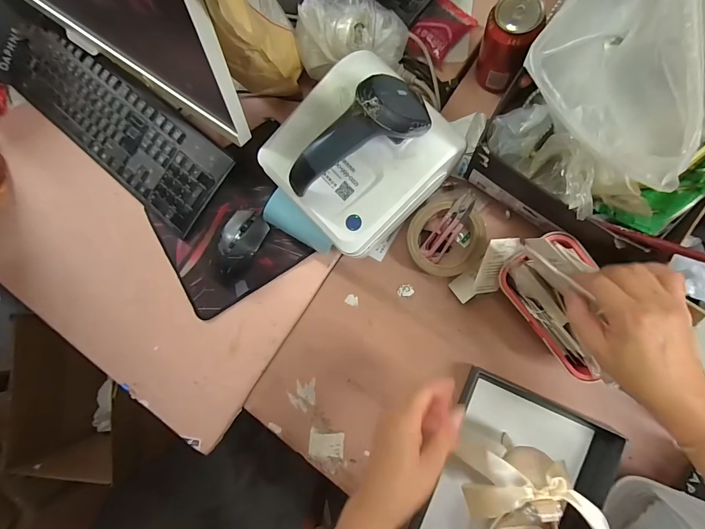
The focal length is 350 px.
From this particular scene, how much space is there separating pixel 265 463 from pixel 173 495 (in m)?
0.339

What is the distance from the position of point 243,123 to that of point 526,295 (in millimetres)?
392

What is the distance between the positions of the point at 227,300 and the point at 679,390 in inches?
20.41

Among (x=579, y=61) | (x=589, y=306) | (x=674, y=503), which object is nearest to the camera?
(x=579, y=61)

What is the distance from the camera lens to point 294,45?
470mm

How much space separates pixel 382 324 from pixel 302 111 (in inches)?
11.68

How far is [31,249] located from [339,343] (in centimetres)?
52.3

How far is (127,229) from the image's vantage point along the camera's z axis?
56.7 centimetres

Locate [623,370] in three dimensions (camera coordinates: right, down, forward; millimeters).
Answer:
(222, 86, 280)

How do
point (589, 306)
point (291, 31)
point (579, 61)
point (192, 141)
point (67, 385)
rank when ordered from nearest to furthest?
1. point (579, 61)
2. point (589, 306)
3. point (291, 31)
4. point (192, 141)
5. point (67, 385)

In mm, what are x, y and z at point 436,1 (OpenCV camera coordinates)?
(124, -387, 500)

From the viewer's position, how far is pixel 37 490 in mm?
985

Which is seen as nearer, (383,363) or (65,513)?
(383,363)

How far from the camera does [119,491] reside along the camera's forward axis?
3.820ft

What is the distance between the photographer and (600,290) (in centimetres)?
29.1

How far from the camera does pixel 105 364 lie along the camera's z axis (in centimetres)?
56.5

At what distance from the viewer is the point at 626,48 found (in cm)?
27.7

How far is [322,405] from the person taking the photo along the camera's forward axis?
0.504 meters

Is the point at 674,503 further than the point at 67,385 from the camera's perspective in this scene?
No

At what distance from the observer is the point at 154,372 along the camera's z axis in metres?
0.557

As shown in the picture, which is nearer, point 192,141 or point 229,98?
point 229,98

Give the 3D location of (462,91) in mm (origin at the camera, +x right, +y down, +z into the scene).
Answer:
(161, -254, 499)

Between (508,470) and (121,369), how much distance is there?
1.833 feet
